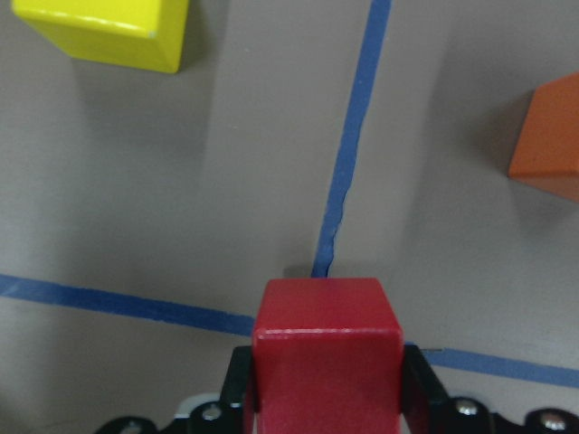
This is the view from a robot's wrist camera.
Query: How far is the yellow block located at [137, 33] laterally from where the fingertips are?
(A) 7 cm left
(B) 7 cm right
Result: (A)
